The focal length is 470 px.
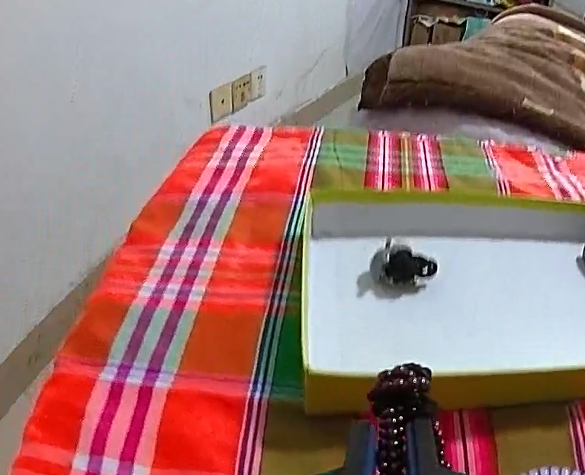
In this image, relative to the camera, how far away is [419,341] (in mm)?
241

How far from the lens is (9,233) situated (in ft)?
2.470

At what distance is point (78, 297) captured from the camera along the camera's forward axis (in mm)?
937

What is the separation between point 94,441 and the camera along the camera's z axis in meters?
0.200

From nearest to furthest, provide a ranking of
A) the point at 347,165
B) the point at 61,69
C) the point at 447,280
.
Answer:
the point at 447,280
the point at 347,165
the point at 61,69

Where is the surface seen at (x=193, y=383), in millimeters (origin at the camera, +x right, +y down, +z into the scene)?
(-52, 72, 227)

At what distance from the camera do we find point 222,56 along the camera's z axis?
3.775 ft

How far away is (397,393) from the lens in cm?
11.8

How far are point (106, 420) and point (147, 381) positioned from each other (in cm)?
3.1

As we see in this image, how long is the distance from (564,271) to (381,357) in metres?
0.153

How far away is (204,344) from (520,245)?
223 millimetres

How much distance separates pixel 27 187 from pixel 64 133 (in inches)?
4.84

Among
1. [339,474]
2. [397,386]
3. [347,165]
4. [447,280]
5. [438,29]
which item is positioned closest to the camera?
[339,474]

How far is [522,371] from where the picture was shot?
0.184 meters

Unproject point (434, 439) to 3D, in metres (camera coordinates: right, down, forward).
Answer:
(0.032, 0.047, 0.098)

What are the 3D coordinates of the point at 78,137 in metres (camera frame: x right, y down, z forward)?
(-0.425, -0.206, 0.844)

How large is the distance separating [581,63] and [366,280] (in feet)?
2.629

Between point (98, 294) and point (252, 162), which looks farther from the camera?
point (252, 162)

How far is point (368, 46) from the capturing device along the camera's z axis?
192.6 centimetres

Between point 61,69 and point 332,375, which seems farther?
point 61,69

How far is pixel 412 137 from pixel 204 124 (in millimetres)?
844

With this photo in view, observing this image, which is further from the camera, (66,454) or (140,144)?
(140,144)

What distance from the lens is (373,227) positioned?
31.9cm
